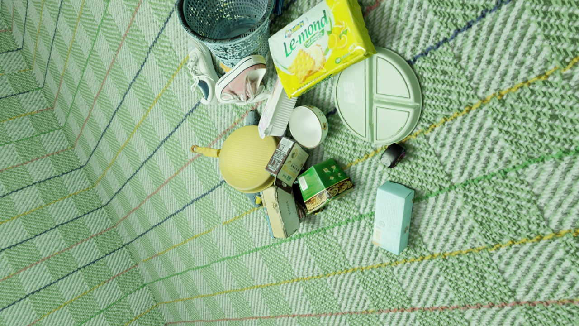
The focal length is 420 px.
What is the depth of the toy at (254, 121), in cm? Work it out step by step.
Endpoints: (251, 110), (254, 206)
Physical span ~ 30.5 cm
Span in pixels = sqrt((254 - 251)**2 + (206 - 110)**2) = 96 px
Distance from the camera = focal length * physical span / span in pixels = 420 * 30.5 / 96 = 133.4 cm
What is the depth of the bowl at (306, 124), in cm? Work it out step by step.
Endpoints: (308, 105), (308, 148)
Physical span ~ 11.4 cm
Span in pixels = 148 - 105 = 43 px
Distance from the camera = focal length * physical span / span in pixels = 420 * 11.4 / 43 = 111.3 cm
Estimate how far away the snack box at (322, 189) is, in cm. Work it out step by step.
Endpoints: (306, 209), (351, 181)
Physical span ~ 14.5 cm
Span in pixels = sqrt((351 - 306)**2 + (209 - 181)**2) = 53 px
Distance from the camera = focal length * physical span / span in pixels = 420 * 14.5 / 53 = 114.9 cm
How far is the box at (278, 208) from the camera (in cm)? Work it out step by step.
Endpoints: (274, 184), (289, 236)
Physical span ~ 15.9 cm
Span in pixels = sqrt((289 - 274)**2 + (236 - 184)**2) = 54 px
Distance from the camera = focal length * physical span / span in pixels = 420 * 15.9 / 54 = 123.7 cm
